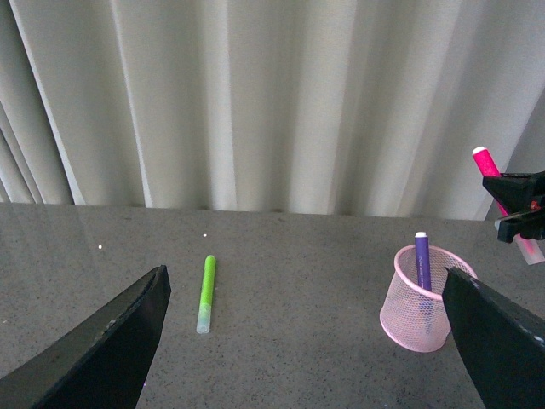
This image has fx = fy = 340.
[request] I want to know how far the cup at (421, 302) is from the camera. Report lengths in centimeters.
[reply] Approx. 36.0 centimeters.
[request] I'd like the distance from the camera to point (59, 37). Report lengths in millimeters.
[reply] Approx. 497 millimeters.
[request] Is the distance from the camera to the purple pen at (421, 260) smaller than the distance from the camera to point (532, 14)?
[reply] Yep.
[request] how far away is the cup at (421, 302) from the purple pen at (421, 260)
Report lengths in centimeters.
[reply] Approx. 5.7 centimeters.
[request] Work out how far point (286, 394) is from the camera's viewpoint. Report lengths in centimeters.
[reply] Approx. 35.4 centimeters.
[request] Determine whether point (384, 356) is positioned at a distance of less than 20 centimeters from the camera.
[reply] Nope.
